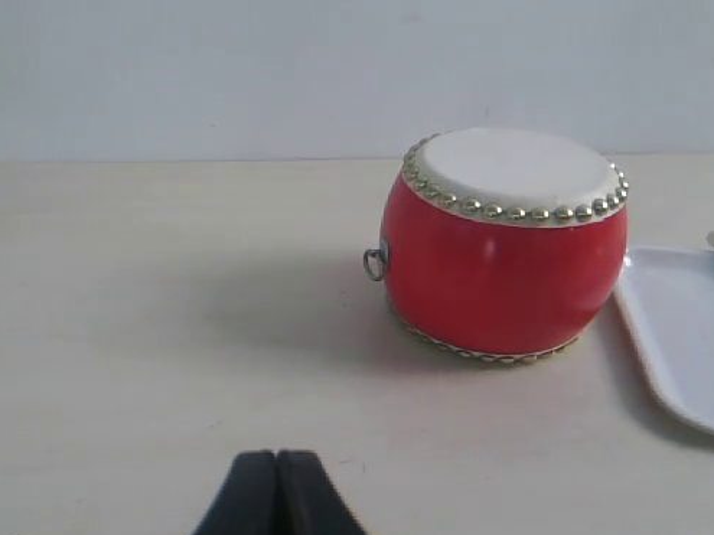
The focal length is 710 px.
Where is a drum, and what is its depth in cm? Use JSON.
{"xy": [504, 267], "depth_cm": 37.5}
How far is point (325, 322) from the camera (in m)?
0.451
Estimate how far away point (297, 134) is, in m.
0.646
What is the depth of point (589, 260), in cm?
37.8
